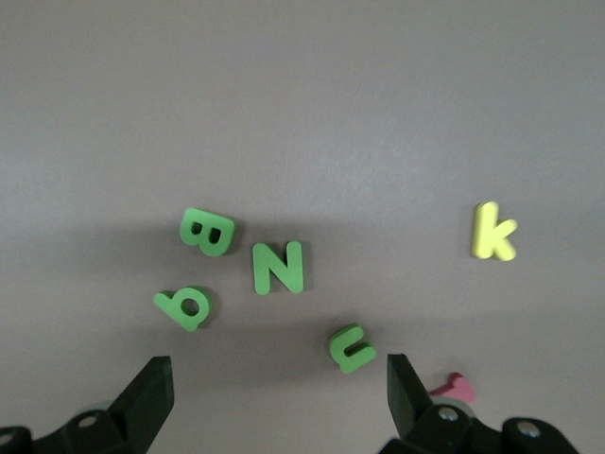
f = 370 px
Q: How far apart are the jaw tips and the small green foam letter seen at [286, 270]? Roughly is fine.
A: 67 mm.
